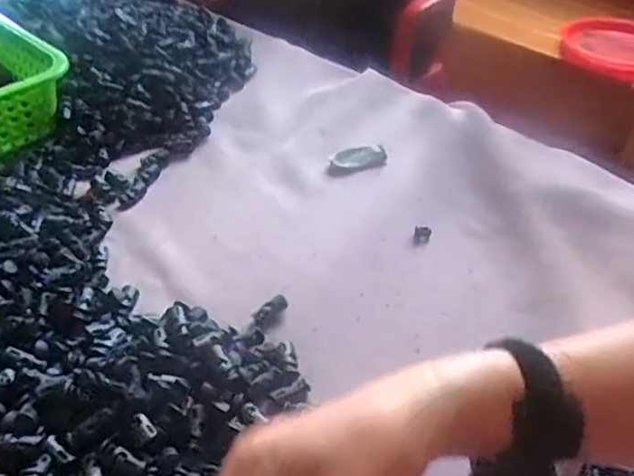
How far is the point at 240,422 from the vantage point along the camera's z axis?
1.269 feet

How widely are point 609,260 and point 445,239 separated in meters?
0.14

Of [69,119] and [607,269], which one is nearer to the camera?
[607,269]

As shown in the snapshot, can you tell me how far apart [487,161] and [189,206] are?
290 millimetres

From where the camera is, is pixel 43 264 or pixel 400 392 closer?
pixel 400 392

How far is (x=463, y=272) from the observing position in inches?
19.80

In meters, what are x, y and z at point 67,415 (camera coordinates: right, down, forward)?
(-0.141, 0.101, 0.358)

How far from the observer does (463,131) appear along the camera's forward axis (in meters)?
0.65

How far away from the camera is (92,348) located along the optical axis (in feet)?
1.36

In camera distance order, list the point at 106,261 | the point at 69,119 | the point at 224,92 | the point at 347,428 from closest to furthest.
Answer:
the point at 347,428, the point at 106,261, the point at 69,119, the point at 224,92

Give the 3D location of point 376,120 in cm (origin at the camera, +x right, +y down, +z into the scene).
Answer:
(6.6, -13.0, 68.0)

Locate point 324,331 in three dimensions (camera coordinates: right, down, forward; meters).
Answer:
(0.006, 0.070, 0.462)

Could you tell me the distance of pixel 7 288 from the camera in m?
0.45

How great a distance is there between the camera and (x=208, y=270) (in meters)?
0.51

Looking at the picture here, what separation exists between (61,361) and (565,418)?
31.1cm

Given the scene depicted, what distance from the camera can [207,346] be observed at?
1.354 ft

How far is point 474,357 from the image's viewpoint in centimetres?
29.3

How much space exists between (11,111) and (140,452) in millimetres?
398

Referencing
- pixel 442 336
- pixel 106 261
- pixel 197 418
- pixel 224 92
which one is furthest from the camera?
pixel 224 92

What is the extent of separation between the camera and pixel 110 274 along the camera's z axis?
0.51 metres

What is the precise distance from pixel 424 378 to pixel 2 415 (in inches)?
9.36

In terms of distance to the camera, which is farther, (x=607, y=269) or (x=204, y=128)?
(x=204, y=128)

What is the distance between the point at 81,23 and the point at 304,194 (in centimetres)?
36.8
